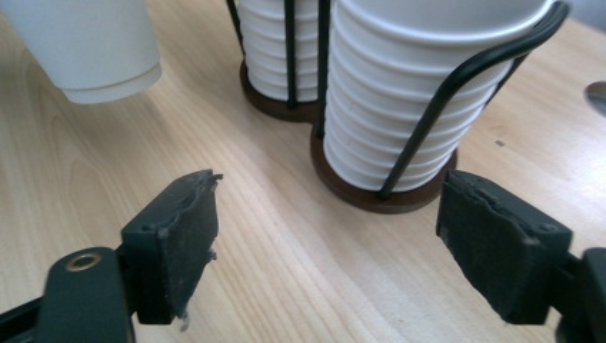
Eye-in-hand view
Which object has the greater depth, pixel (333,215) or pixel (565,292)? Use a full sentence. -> Checking pixel (333,215) against pixel (565,292), the farther from the camera turns out to be pixel (333,215).
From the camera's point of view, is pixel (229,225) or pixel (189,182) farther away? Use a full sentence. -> Between pixel (189,182) and pixel (229,225), the more distant from the lens is pixel (229,225).
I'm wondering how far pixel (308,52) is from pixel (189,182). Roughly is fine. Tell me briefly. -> The Euclidean distance from pixel (189,182) to pixel (308,52) measures 15 cm.
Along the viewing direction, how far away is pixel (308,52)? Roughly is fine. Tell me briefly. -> The camera sees pixel (308,52) at a depth of 21 cm.
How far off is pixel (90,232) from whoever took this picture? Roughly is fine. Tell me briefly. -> The camera's distance to pixel (90,232) comes out to 21 cm.
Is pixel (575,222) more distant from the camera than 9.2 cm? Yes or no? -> Yes.
